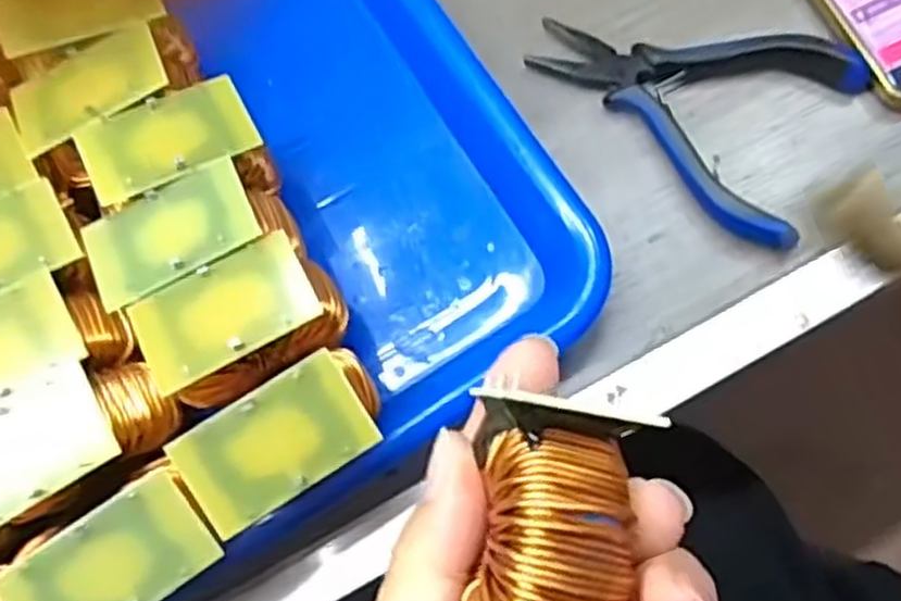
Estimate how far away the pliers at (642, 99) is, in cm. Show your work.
Opposite edges: (525, 59), (869, 88)
Actual span parallel to the image plane: about 12.7 cm
Span in pixels = sqrt((869 - 525)^2 + (88 - 59)^2) = 345 px
Focal length: about 850 px
Depth = focal length * actual span / span in pixels = 850 * 12.7 / 345 = 31.3 cm
